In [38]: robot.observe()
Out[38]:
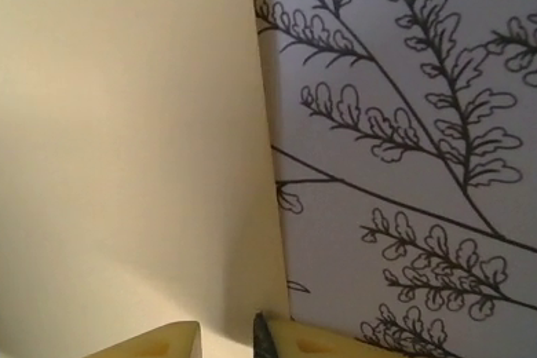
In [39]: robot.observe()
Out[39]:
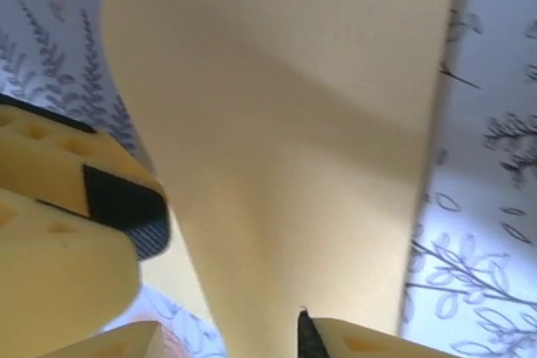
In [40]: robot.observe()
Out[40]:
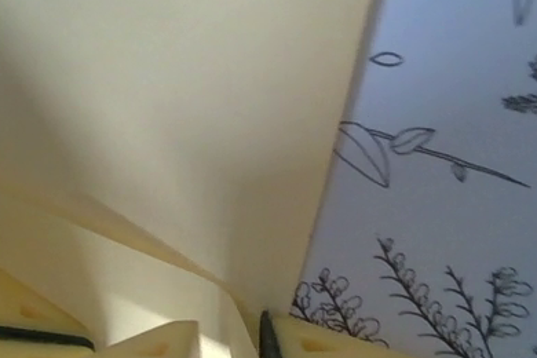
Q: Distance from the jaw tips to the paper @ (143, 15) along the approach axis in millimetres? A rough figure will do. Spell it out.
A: Twenty-four millimetres
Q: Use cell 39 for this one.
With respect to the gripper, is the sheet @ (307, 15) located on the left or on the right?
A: Right
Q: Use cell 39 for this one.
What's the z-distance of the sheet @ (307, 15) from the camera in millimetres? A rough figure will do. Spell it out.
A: One hundred twenty-five millimetres
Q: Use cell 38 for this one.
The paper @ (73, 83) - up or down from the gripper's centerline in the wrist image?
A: Up
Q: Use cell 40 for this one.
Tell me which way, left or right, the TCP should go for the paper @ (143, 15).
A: Left
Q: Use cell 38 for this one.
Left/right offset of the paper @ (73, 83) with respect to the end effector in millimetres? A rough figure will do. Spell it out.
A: Twenty-eight millimetres to the left
